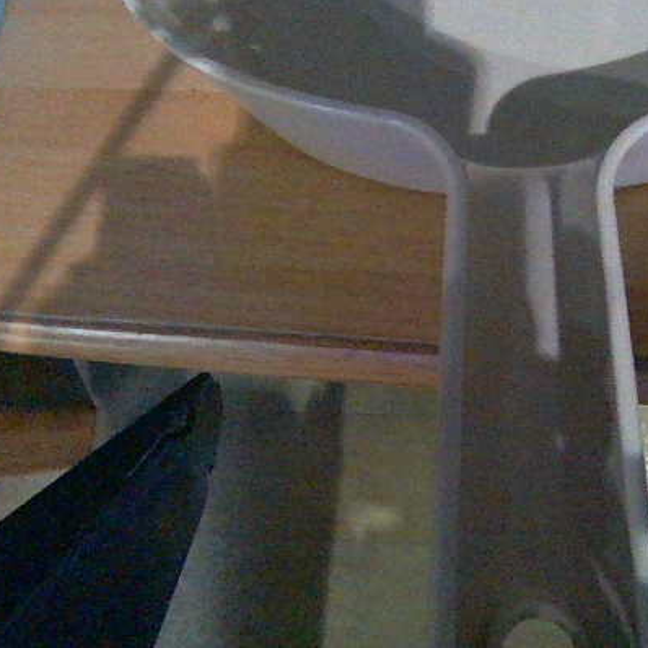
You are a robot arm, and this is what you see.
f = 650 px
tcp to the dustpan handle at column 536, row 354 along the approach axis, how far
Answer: 1.4 cm
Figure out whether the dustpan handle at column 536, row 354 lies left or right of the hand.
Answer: right
